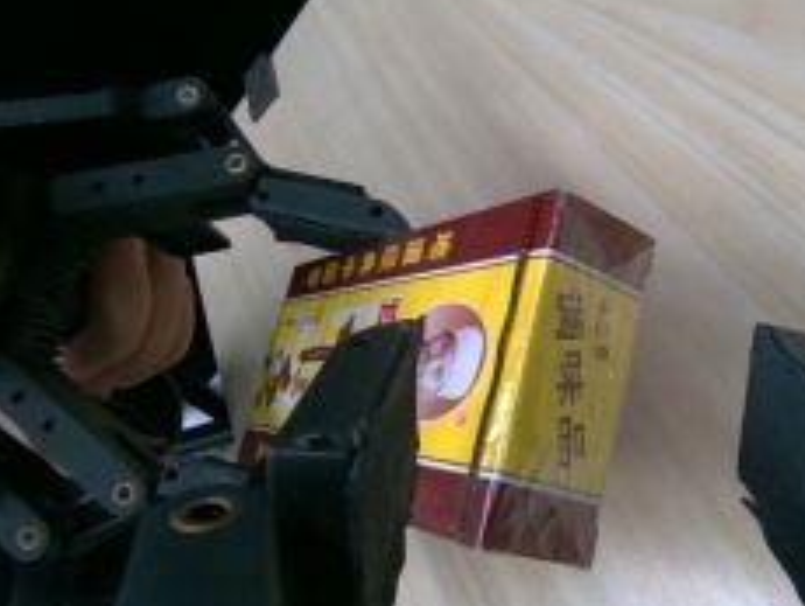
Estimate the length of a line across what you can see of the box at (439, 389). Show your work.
Actual span ≈ 5.7 cm
Edges: (413, 525), (474, 216)
Span in the image = √((474 - 413)² + (525 - 216)²) = 315 px
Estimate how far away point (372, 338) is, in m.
0.093
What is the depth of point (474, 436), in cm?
12.2
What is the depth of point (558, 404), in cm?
12.2
